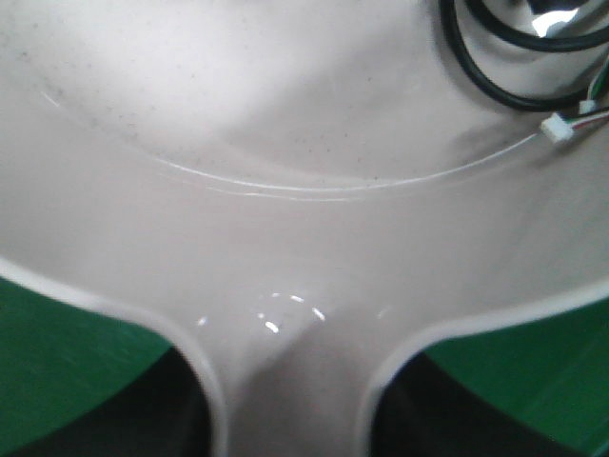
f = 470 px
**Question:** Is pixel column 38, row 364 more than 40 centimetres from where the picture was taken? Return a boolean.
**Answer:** false

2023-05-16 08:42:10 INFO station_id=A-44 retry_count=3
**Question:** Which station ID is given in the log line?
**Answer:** A-44

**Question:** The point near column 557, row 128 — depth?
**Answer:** 12.9 centimetres

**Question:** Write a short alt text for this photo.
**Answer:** A smooth pale object with a narrow neck in front of a green surface, with black cable and a small white connector at the upper right.

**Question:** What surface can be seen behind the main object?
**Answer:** A plain dark green surface is visible along the bottom of the photo.

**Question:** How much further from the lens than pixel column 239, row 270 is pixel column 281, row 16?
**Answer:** 2.3 centimetres

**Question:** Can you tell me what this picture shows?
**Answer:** It shows a close view of a pale, glossy, curved object that narrows toward the bottom, with a looped black cable and thin wires ending in a white plug at the upper right.

